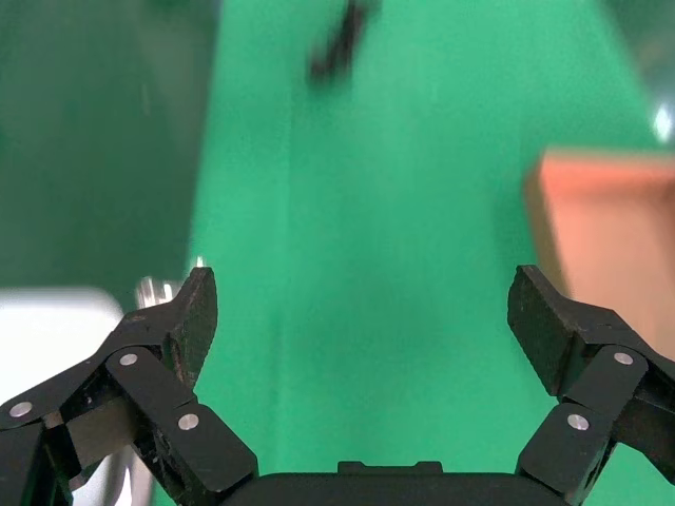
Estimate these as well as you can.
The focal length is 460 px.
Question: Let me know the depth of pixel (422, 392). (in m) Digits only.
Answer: 0.412

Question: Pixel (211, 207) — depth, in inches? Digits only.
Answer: 19.3

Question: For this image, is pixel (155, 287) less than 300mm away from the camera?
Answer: no

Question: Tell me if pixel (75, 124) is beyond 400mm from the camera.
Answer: yes

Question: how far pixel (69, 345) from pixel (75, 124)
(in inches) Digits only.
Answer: 10.5

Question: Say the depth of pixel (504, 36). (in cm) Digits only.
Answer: 64.9

